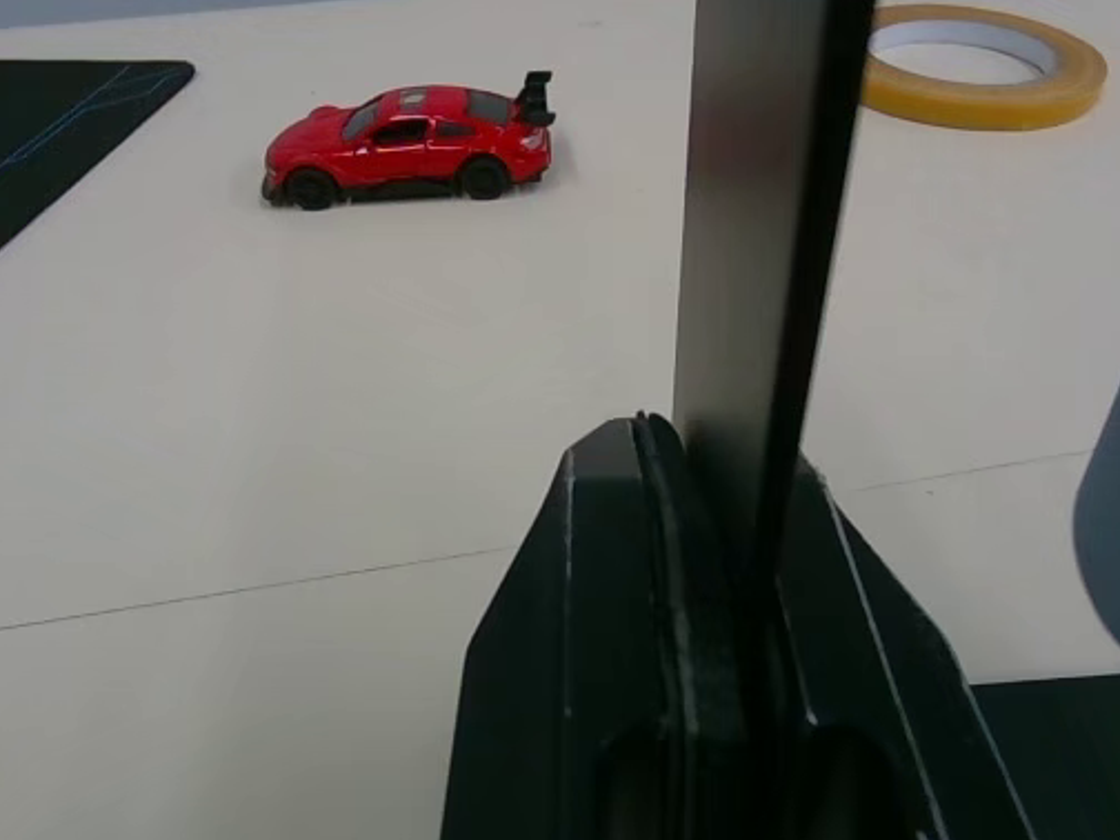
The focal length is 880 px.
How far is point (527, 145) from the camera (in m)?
0.303
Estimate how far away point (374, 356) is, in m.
0.240
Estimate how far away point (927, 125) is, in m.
0.340
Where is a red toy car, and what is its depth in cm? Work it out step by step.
Location: (476, 141)
Edge pixels: (268, 166), (548, 130)
Size in the image = sqrt((548 - 268)**2 + (166 - 130)**2) = 282 px
Actual size ~ 9.9 cm
Distance = focal length * actual size / size in the image = 880 * 9.9 / 282 = 30.9 cm
